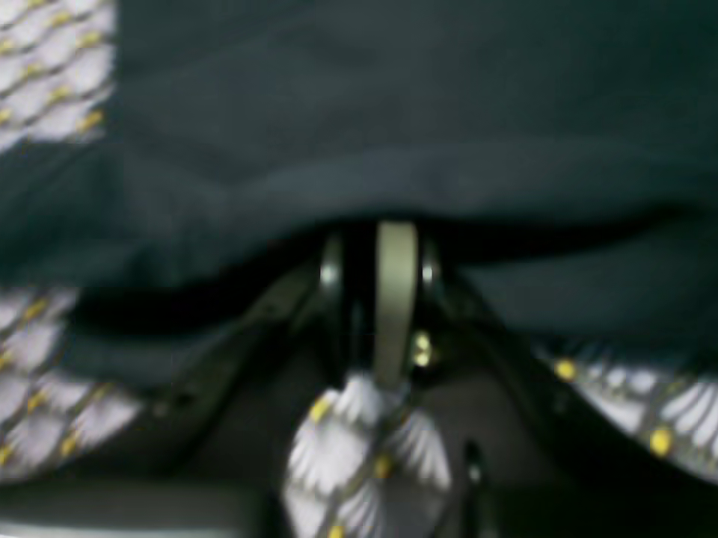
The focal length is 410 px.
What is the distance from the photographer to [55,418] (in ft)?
0.591

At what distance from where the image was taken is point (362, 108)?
0.457 ft

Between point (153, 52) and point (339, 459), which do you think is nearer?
point (339, 459)

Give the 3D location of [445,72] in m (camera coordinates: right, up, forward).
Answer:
(0.028, 0.063, 0.130)

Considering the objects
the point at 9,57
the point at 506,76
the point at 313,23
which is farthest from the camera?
the point at 9,57

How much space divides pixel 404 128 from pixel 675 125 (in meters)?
0.076

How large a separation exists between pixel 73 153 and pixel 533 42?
0.182 meters

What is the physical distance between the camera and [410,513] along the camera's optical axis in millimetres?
123

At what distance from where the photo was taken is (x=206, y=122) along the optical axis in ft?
0.537

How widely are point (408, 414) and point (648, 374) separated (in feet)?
0.218

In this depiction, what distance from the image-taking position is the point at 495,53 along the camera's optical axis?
0.124 metres

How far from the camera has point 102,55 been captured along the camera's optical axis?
18.9 centimetres

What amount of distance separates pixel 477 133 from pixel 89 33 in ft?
0.627

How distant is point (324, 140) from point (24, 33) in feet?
0.629

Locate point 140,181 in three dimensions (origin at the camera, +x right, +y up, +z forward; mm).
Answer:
(-87, 35, 166)

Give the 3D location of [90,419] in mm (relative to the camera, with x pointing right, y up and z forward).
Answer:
(-113, -64, 173)

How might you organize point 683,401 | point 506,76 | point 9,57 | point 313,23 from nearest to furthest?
point 683,401, point 506,76, point 313,23, point 9,57

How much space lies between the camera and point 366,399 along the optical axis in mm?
131

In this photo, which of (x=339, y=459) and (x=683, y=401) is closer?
(x=683, y=401)

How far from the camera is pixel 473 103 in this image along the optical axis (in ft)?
0.417

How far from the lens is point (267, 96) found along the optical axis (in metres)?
0.154

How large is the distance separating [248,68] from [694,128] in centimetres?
14.7
